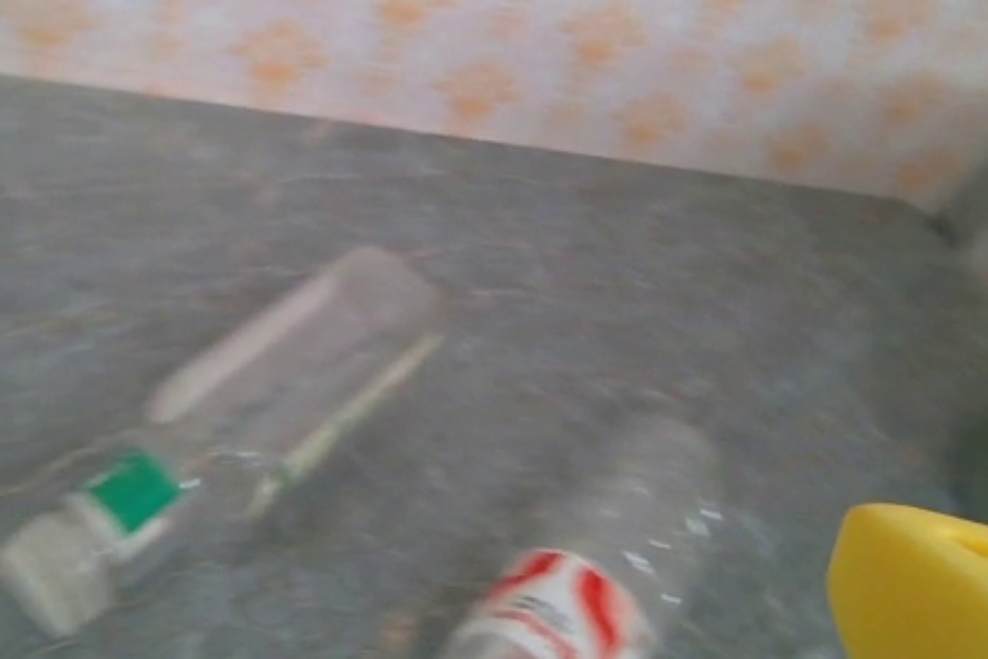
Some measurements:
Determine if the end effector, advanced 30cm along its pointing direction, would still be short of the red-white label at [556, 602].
No
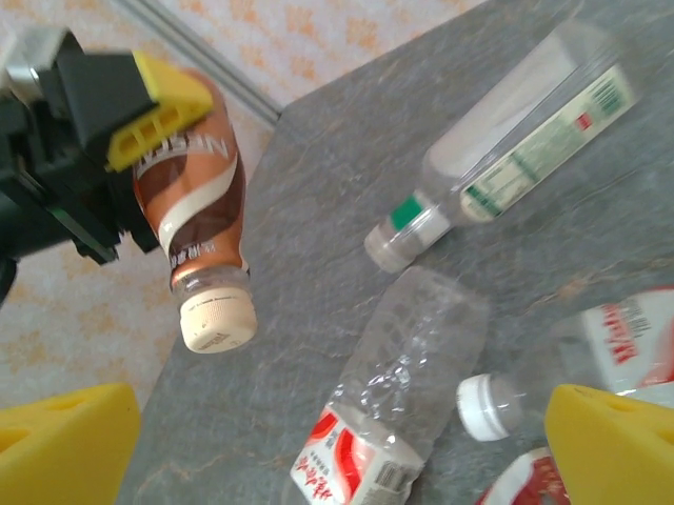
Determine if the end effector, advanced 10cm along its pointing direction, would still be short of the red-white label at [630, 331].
No
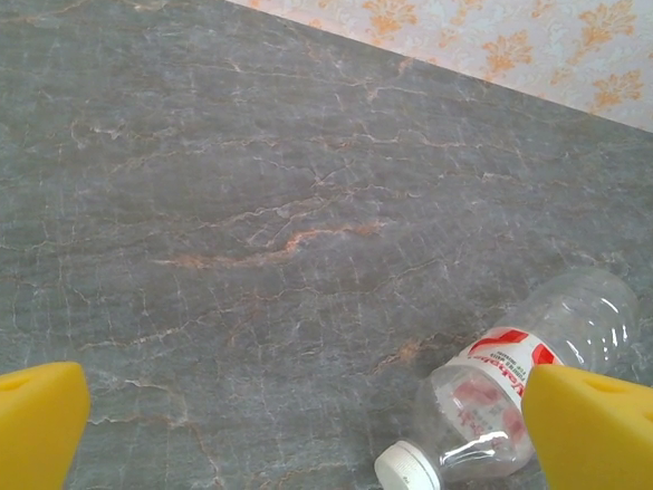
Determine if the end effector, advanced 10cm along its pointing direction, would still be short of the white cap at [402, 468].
No
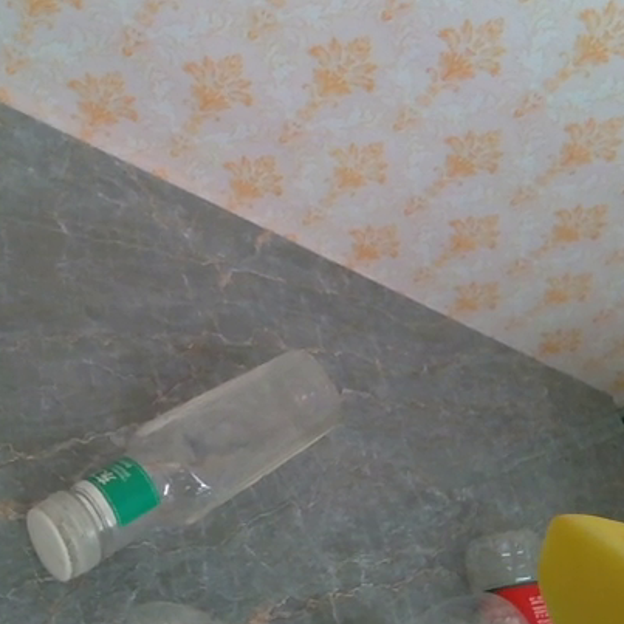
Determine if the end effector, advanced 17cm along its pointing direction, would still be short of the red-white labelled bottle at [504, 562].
Yes
